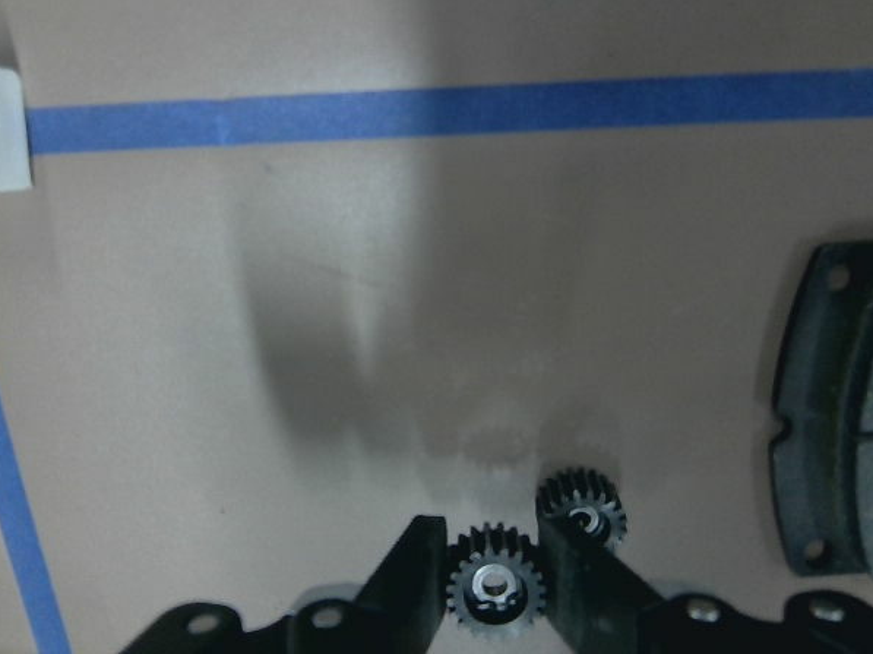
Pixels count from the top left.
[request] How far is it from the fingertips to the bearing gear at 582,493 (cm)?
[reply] approx 2.6 cm
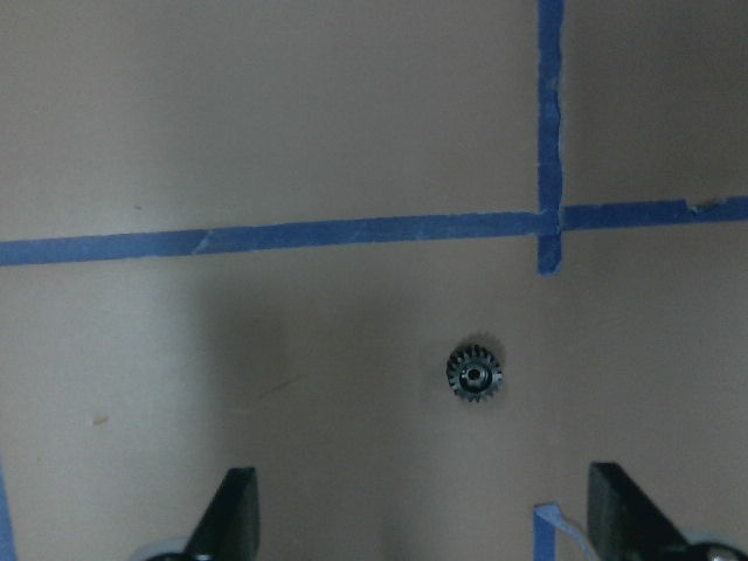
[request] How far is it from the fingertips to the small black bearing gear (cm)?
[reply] approx 7.2 cm
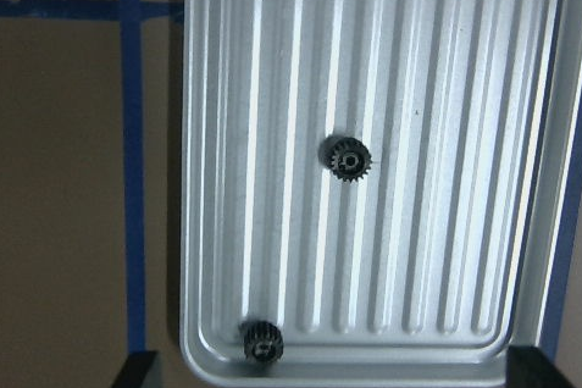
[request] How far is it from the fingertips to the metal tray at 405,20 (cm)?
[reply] approx 18.5 cm
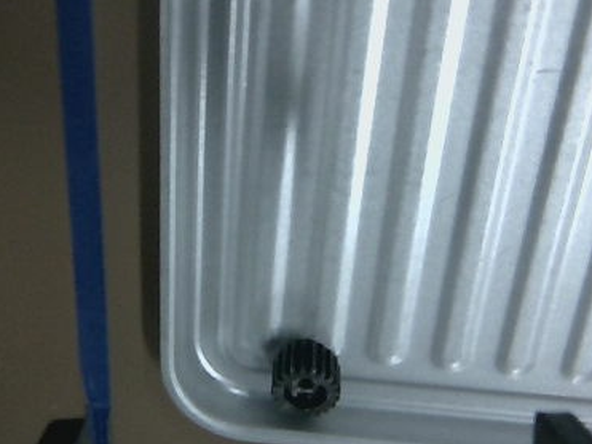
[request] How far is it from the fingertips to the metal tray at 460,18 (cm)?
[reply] approx 10.8 cm
